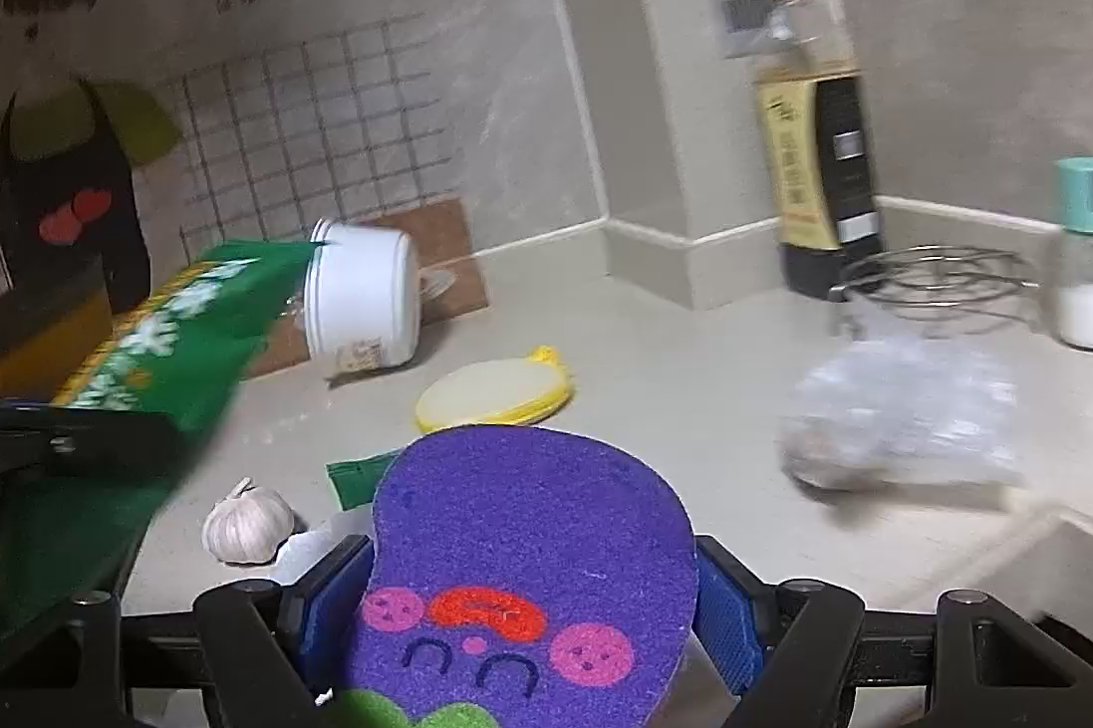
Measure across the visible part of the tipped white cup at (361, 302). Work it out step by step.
Actual span: about 12.2 cm
Endpoints: (361, 226), (361, 371)
Apparent span = 371 - 226 = 145 px
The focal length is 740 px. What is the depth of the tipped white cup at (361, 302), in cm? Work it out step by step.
Distance = focal length * actual span / apparent span = 740 * 12.2 / 145 = 62.3 cm
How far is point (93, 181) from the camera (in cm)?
62.9
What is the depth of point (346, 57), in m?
0.668
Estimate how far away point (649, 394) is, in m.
0.475
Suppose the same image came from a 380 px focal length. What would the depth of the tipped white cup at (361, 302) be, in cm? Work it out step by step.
Distance = focal length * actual span / apparent span = 380 * 12.2 / 145 = 32.0 cm
